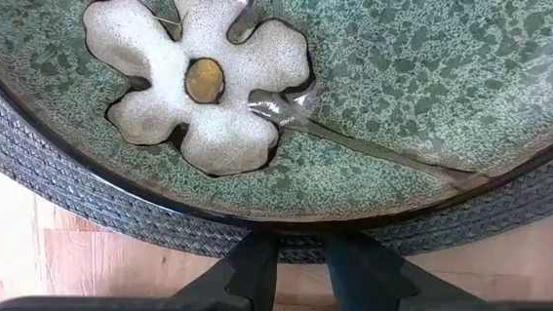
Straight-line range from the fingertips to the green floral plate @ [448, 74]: 67 millimeters.
